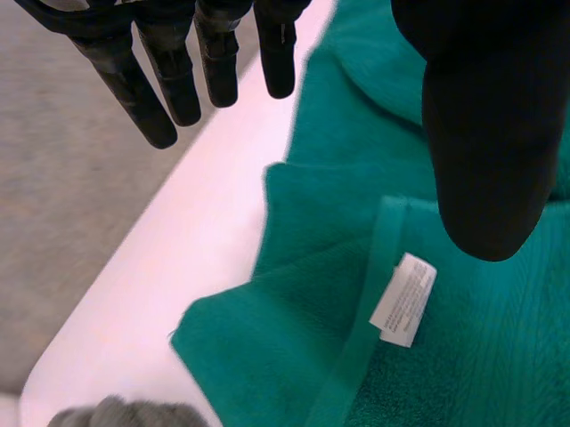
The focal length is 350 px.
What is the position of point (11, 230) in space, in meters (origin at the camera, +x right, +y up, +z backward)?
(-0.390, -0.020, -0.492)

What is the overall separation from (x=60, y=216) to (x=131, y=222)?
10.3cm

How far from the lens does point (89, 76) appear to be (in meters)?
0.504

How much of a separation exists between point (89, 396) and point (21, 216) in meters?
0.271

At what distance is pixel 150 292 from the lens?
451 mm

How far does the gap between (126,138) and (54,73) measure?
12.5 centimetres

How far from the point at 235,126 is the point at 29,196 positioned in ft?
1.026

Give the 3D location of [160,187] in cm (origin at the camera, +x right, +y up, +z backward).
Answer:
(-21.6, 5.1, -60.4)

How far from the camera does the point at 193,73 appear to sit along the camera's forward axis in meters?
0.593

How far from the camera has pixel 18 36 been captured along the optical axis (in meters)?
0.448

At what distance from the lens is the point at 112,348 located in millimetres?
438

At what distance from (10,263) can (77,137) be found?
20.7cm

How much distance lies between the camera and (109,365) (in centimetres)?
42.2

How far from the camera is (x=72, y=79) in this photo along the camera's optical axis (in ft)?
1.617

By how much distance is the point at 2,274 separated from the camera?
49.8cm

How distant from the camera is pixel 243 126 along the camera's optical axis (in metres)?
0.533

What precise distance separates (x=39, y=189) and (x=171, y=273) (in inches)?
9.61

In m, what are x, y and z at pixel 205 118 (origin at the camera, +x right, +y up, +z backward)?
(-0.143, 0.174, -0.622)
